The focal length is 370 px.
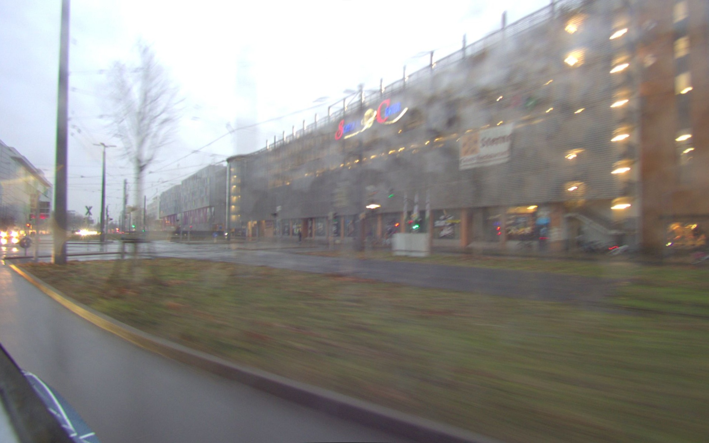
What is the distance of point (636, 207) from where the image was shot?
107 feet

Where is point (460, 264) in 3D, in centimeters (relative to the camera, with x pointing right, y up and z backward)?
(570, -219, -1879)

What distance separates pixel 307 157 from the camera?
77.1 meters

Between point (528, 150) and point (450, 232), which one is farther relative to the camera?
point (450, 232)

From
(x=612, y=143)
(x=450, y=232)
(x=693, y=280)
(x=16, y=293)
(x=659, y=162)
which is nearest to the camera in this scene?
(x=16, y=293)

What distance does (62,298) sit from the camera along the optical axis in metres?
7.47

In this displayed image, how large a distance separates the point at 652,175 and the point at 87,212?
210ft

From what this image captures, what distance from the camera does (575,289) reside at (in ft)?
32.6

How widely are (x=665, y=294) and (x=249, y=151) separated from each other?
440 inches

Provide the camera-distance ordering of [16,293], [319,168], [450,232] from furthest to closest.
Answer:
1. [319,168]
2. [450,232]
3. [16,293]

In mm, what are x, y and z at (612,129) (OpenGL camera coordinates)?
(22373, 7492, -31303)

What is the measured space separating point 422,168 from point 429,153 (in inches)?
79.8

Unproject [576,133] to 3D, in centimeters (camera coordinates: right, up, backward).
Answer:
(2071, 763, -3351)

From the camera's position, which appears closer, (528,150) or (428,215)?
(528,150)

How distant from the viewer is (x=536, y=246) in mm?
36913

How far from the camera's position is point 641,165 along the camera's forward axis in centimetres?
3433

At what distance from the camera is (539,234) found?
3664 centimetres

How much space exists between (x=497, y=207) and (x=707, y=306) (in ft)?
119

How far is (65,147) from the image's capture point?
15.4m

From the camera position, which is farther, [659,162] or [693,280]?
[659,162]

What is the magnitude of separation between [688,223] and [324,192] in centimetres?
5233

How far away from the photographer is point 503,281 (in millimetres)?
11805

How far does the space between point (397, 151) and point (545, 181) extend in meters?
22.2
